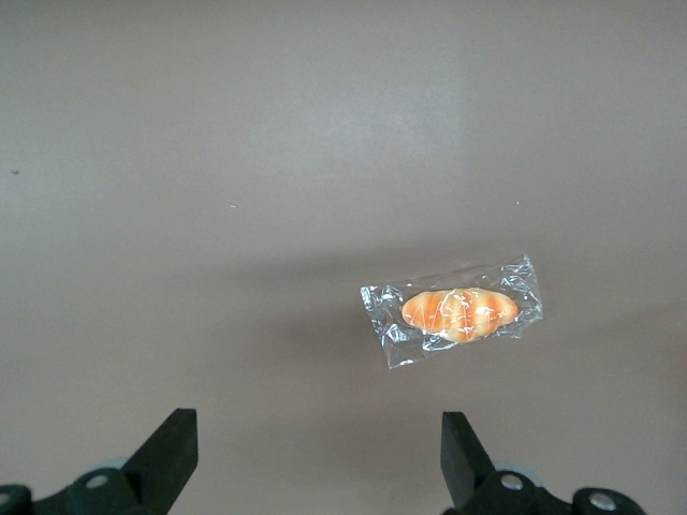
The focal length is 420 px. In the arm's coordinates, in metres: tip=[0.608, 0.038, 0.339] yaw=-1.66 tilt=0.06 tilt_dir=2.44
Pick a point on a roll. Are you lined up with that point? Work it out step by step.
Roll: at (456, 313)
Where the gripper would land: (344, 246)
Offset right in the image ~ 0.128 m
Offset up in the image ~ -0.072 m
Image right, in the arm's axes = (cos(yaw), sin(yaw)) = (cos(-1.66), sin(-1.66)) = (-0.089, -0.996)
Image up, in the arm's axes = (-sin(yaw), cos(yaw)) = (0.996, -0.089)
Move = offset right * image right + offset up * image up = 0.128 * (-0.089, -0.996) + (-0.072) * (0.996, -0.089) = (-0.083, -0.121) m
New position = tip + move = (0.608, 0.038) + (-0.083, -0.121) = (0.525, -0.083) m
Distance to move = sqrt((-0.083)**2 + (-0.121)**2) = 0.147 m
Lined up (within 0.02 m)? 0.147 >= 0.02, so no
